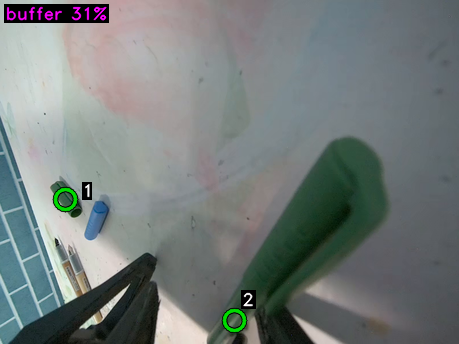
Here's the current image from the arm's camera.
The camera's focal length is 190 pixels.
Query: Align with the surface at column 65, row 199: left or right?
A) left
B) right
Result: A
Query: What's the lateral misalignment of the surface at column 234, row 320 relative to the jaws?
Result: right: 2 cm
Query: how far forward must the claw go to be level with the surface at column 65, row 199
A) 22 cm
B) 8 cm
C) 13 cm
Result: C
